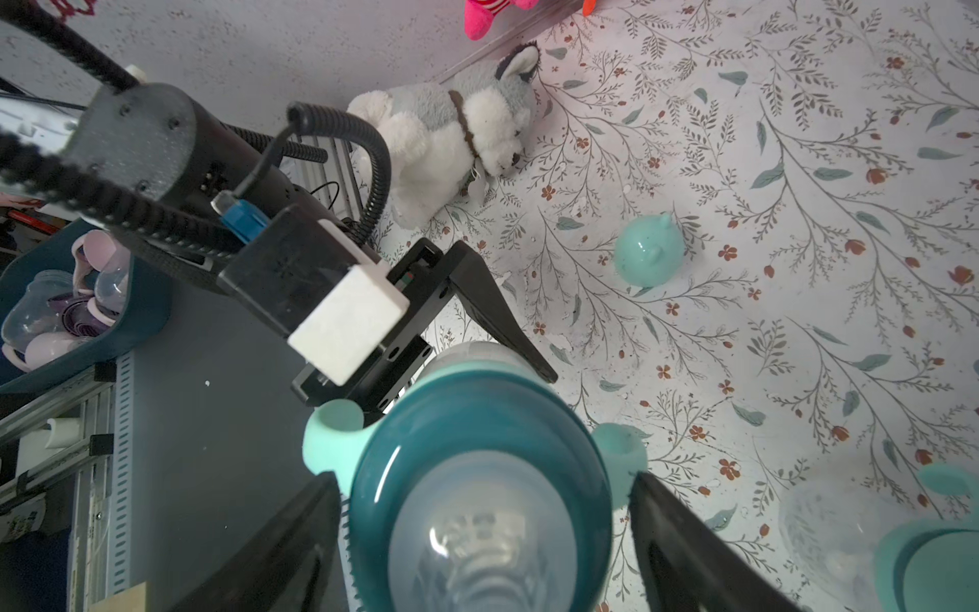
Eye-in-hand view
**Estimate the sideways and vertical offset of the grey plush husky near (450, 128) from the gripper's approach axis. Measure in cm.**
4.4 centimeters left, then 7.7 centimeters up

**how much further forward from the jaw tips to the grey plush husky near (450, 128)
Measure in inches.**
14.5 inches

